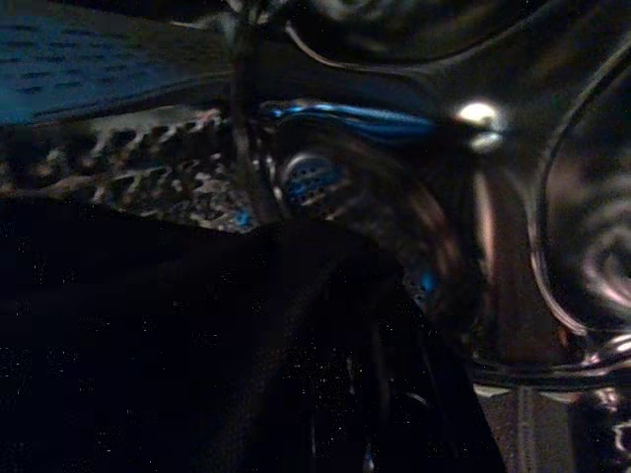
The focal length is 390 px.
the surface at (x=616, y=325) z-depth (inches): 12.4
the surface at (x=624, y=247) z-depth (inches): 11.8
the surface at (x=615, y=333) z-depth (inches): 12.4
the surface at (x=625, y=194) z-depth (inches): 11.3
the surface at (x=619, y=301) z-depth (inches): 12.3
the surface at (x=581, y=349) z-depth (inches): 12.8
